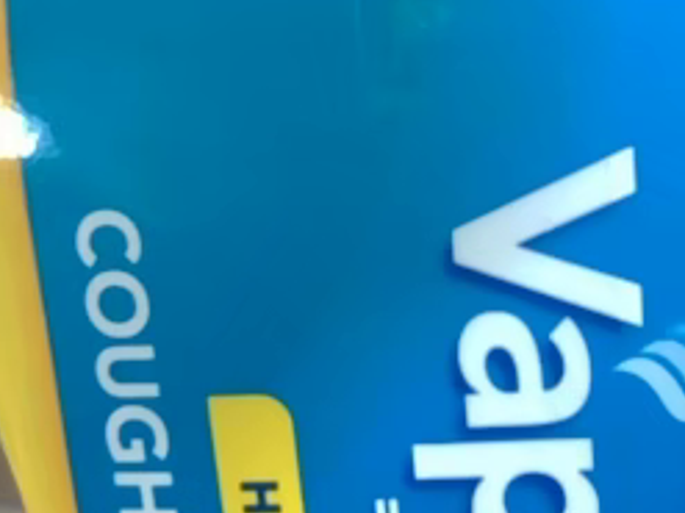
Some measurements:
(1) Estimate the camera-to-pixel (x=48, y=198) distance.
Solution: 60 mm
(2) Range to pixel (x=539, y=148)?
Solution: 51 mm
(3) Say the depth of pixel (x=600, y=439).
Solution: 54 mm
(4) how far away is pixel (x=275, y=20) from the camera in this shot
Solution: 53 mm
